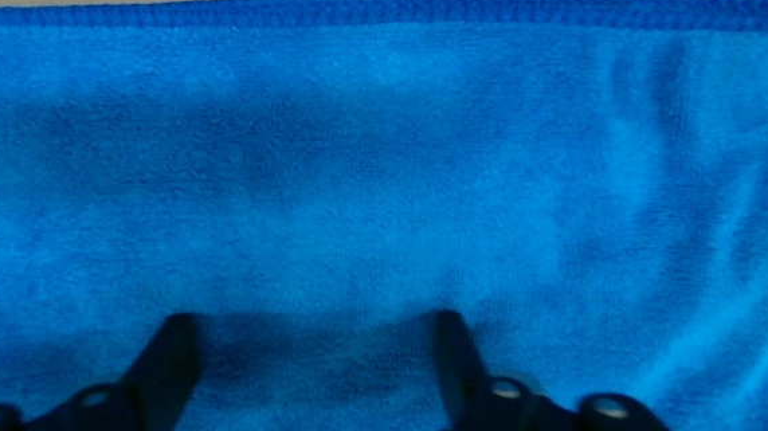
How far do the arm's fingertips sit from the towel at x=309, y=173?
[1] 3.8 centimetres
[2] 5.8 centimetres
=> [2]
